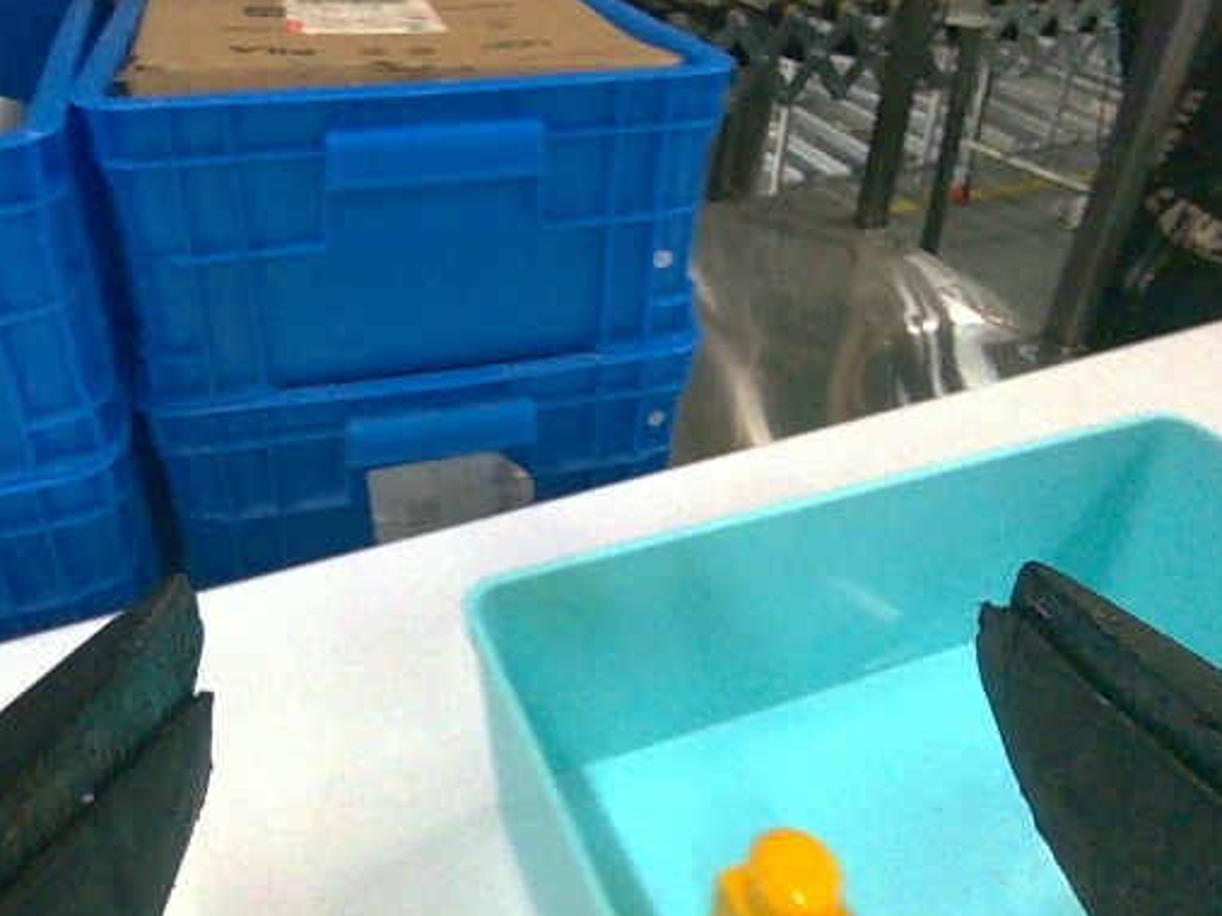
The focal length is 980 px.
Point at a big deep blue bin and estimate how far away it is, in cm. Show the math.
Location: (389, 230)
Edges: (115, 195), (714, 129)
Size in the image = √((714 - 115)² + (195 - 129)²) = 603 px
Actual size ≈ 29.6 cm
Depth = focal length · actual size / size in the image = 980 · 29.6 / 603 = 48.1 cm
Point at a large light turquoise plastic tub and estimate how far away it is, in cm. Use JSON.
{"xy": [673, 753], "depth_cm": 37.8}
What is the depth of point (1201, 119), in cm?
117.5
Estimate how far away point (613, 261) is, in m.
0.53
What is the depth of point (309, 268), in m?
0.48
